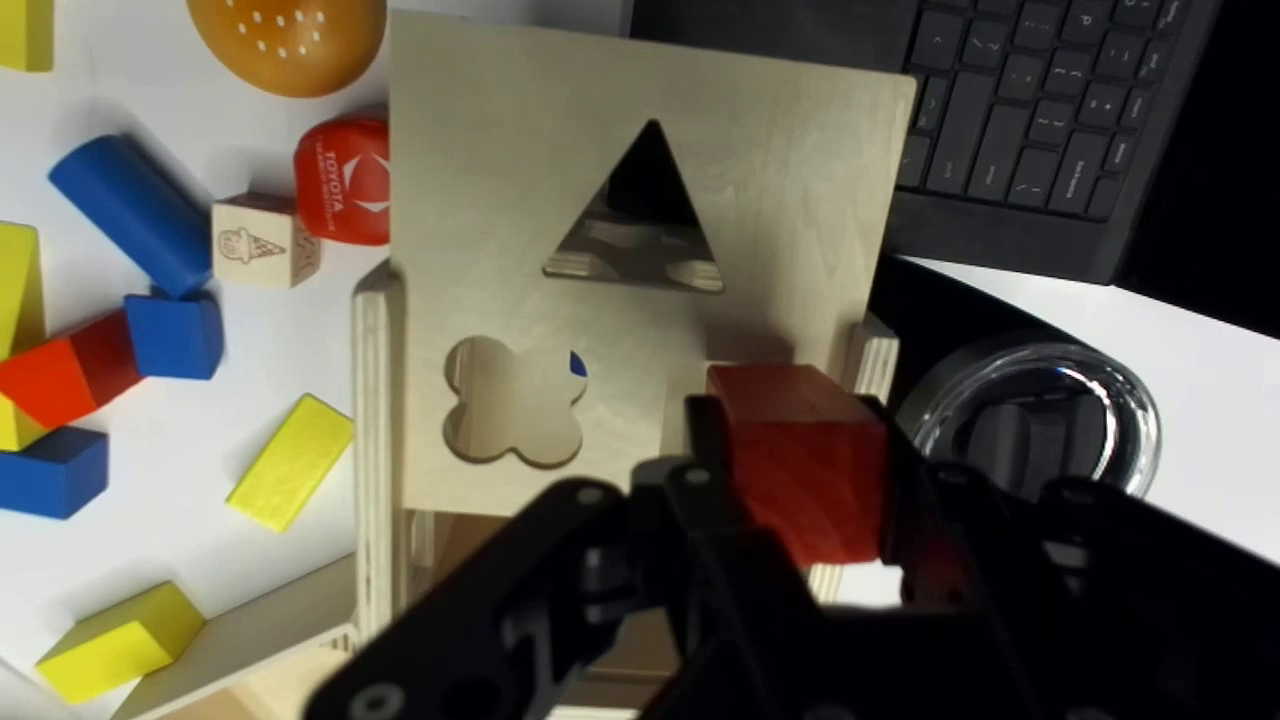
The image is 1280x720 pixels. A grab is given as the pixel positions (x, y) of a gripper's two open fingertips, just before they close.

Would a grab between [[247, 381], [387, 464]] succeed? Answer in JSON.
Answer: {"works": false, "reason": "slips"}

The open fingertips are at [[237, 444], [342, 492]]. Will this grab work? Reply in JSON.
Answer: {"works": true}

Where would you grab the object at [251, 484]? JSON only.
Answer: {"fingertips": [[240, 438], [340, 497]]}

